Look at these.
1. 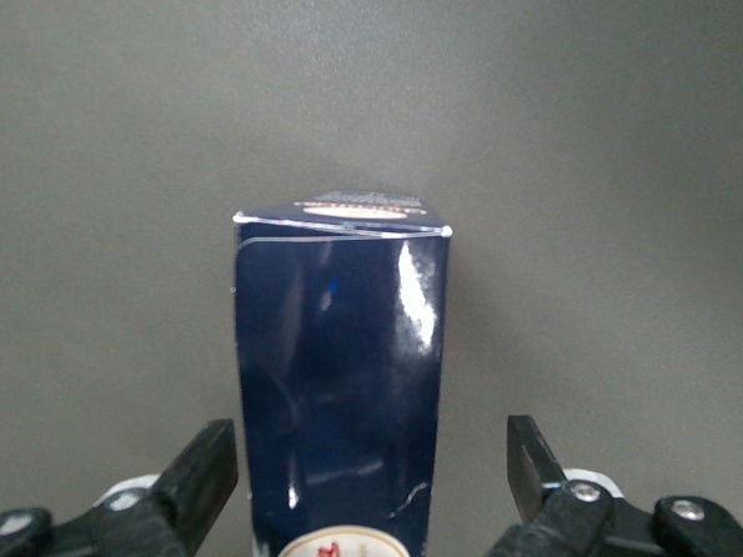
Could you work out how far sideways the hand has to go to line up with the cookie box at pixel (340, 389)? 0.002 m to the left
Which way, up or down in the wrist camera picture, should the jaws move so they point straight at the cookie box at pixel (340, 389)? up
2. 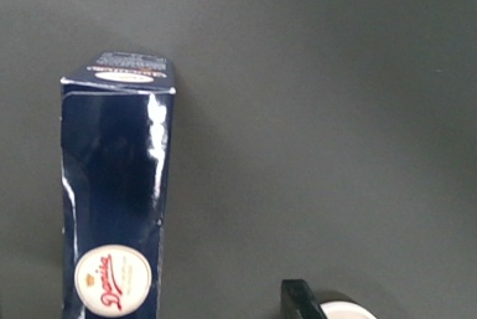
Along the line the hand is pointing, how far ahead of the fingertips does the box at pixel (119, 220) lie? ~0.008 m
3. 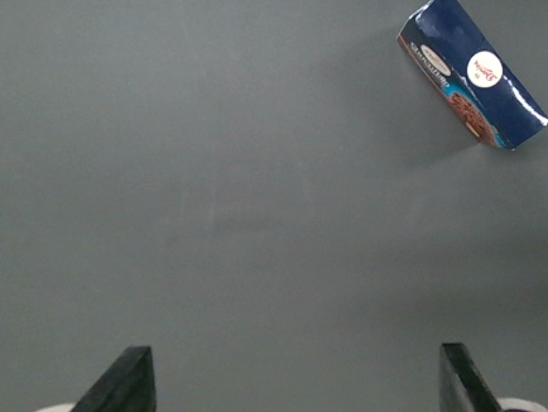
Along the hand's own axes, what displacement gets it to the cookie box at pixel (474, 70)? 0.148 m to the right; 0.110 m up; 0.306 m forward
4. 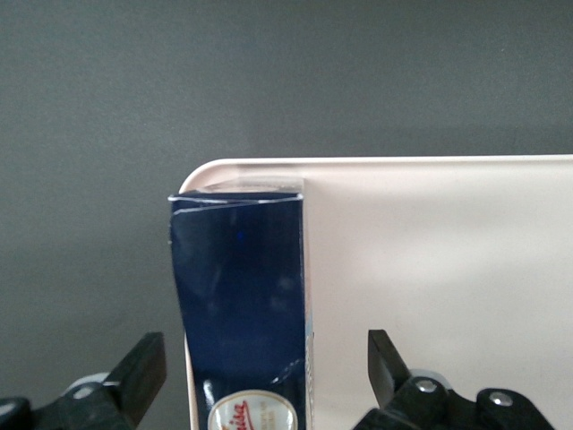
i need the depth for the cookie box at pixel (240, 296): ~0.143 m
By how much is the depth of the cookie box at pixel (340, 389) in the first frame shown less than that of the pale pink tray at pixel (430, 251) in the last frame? 0.122 m
